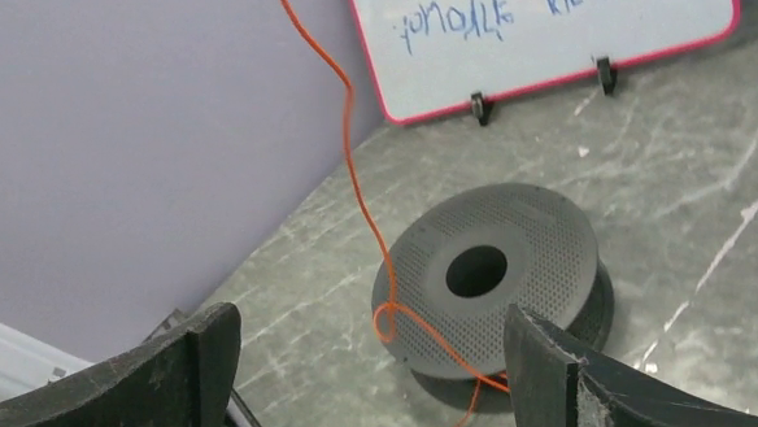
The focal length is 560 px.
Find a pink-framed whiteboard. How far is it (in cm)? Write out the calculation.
Position in the image: (489, 17)
Edges: (360, 32), (731, 32)
Apparent size = 731 - 360 = 371 px
True size ~ 42.5 cm
Depth = focal length * true size / apparent size = 560 * 42.5 / 371 = 64.2 cm
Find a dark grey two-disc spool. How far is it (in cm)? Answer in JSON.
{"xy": [497, 251], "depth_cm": 48.3}
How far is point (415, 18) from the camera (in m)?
0.699
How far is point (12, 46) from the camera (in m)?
0.560
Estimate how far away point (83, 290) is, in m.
0.682
